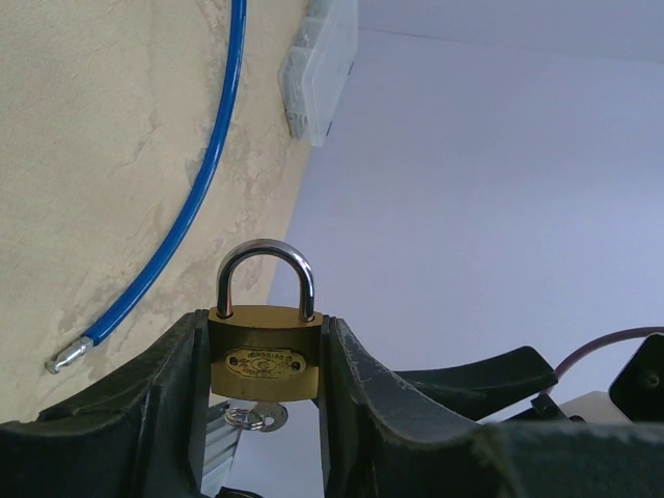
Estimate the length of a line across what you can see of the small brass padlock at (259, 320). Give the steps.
True size: about 3.5 cm
Edges: (209, 320), (322, 320)
Size in the image = 322 - 209 = 113 px
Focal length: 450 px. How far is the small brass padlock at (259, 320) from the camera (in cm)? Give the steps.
Depth = focal length * true size / size in the image = 450 * 3.5 / 113 = 13.9 cm
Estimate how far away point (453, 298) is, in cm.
69.9
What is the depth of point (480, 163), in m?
0.739
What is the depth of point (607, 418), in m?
0.209
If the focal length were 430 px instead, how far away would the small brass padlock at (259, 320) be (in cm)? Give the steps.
Depth = focal length * true size / size in the image = 430 * 3.5 / 113 = 13.3 cm
